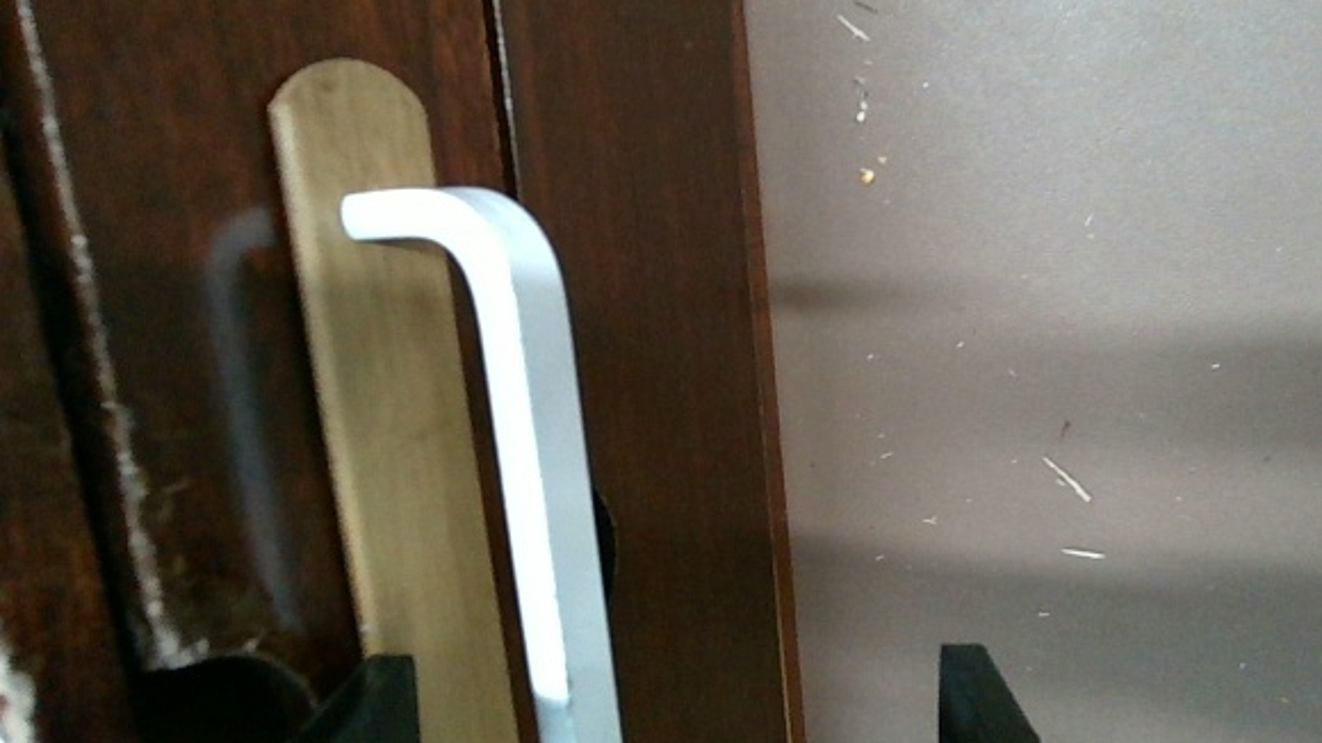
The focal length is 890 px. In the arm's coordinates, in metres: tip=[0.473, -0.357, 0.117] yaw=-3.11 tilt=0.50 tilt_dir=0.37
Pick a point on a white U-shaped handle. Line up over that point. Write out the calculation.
White U-shaped handle: at (488, 233)
Where the gripper would land: (681, 678)
Error right in the picture: about -0.015 m
Error up in the picture: about 0.086 m
Picture right, in the arm's axes = (cos(yaw), sin(yaw)) = (cos(-3.11), sin(-3.11)) = (-1.000, -0.032)
Picture up, in the arm's axes = (-sin(yaw), cos(yaw)) = (0.032, -1.000)
Move = error right * picture right + error up * picture up = -0.015 * (-1.000, -0.032) + 0.086 * (0.032, -1.000) = (0.018, -0.086) m
Target = tip + move = (0.473, -0.357) + (0.018, -0.086) = (0.491, -0.443) m
Length of the move = sqrt(0.018^2 + (-0.086)^2) = 0.088 m
Lined up already (within 0.02 m)? 0.088 >= 0.02, so no
